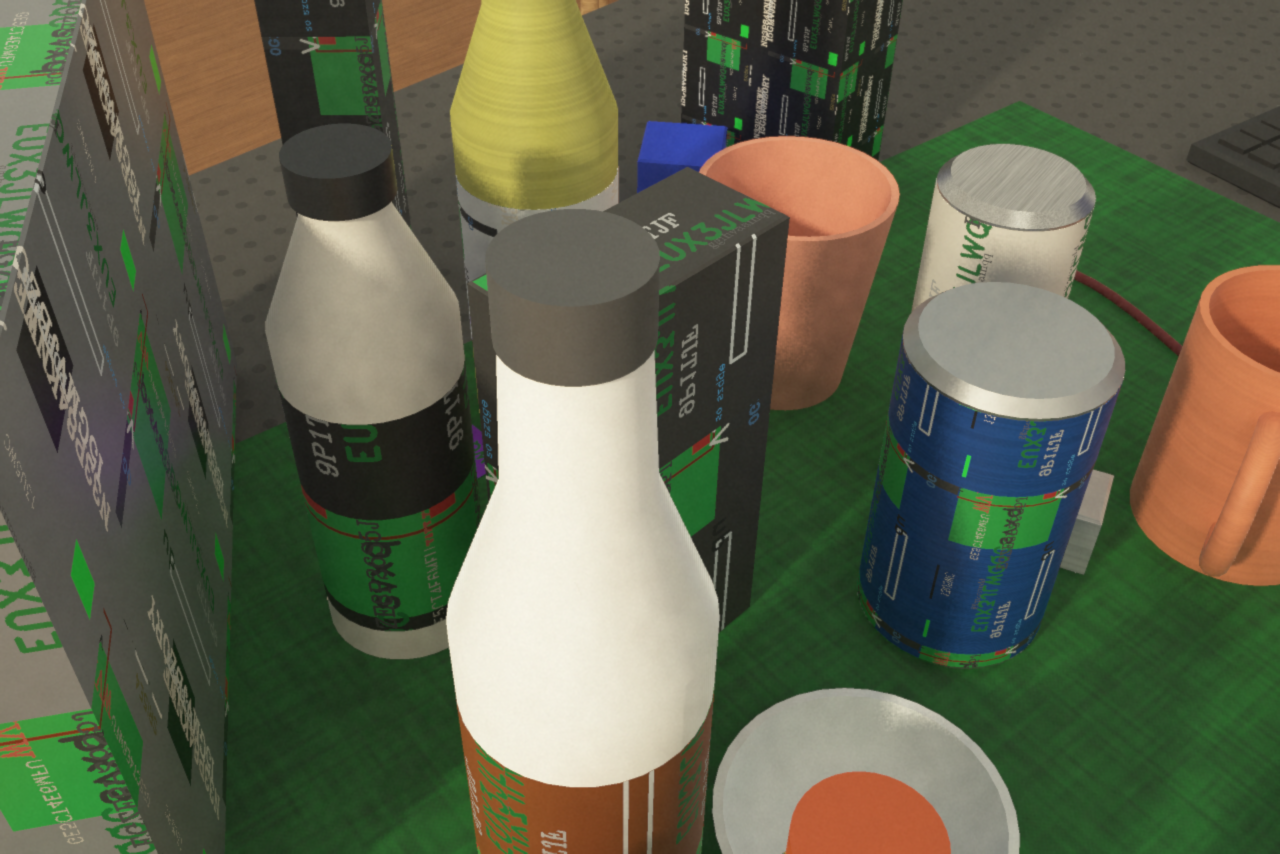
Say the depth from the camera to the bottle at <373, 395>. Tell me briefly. Its depth is about 0.362 metres.
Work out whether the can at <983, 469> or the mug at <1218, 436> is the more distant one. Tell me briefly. The mug lies farther out.
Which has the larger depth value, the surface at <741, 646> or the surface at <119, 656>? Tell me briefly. That would be the surface at <741, 646>.
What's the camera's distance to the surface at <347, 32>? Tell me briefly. The camera is 0.513 metres from the surface at <347, 32>.
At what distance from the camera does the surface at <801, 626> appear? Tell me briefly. Maybe 0.453 metres.
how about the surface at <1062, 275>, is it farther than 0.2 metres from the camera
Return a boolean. True
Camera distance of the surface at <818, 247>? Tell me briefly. The depth is 0.474 metres.
